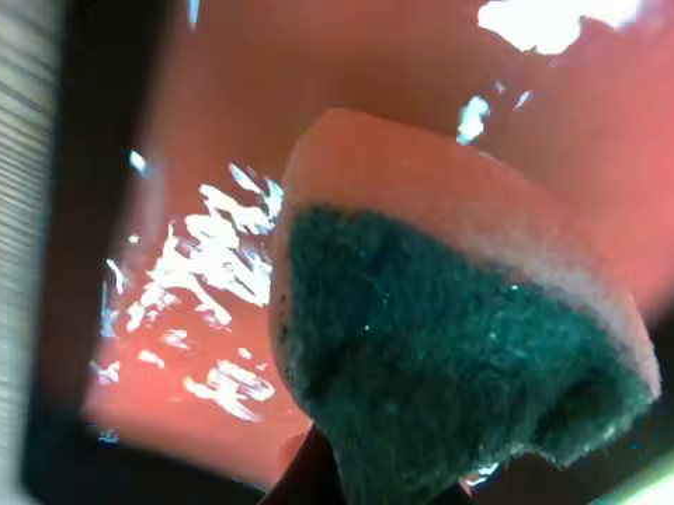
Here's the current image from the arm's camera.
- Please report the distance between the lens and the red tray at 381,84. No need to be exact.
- 12 cm
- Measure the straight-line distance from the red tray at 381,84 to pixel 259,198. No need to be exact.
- 5 cm
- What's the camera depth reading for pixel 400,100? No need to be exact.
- 12 cm
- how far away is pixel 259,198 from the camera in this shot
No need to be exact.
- 14 cm
